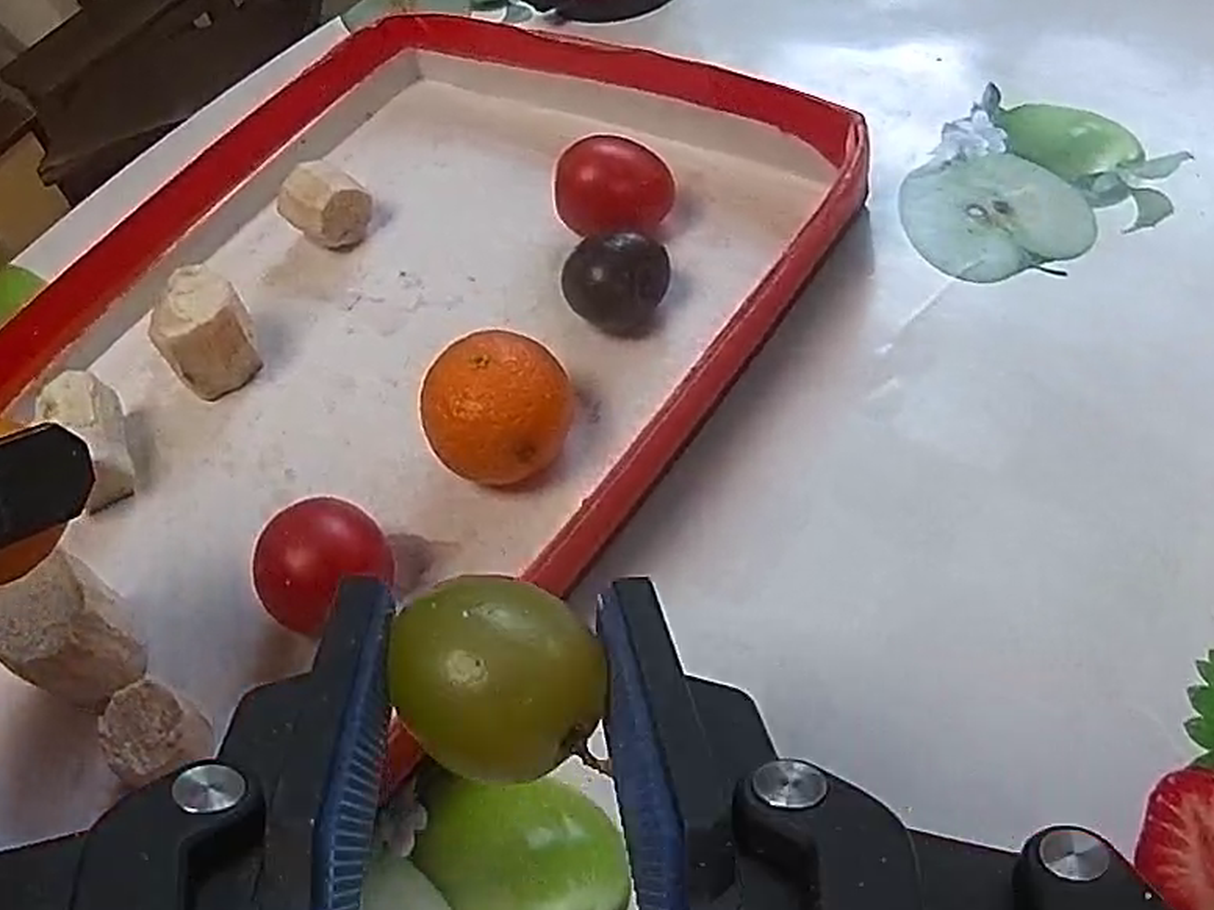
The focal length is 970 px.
If pixel rows were numbered from the bottom of the photo upward, which of the small orange at (493, 399) or the smooth red tomato at (319, 540) would sit on a higher-numbered row?
the small orange

Rotate this image 180 degrees: would the small orange at (493, 399) then appear higher than the smooth red tomato at (319, 540)?
no

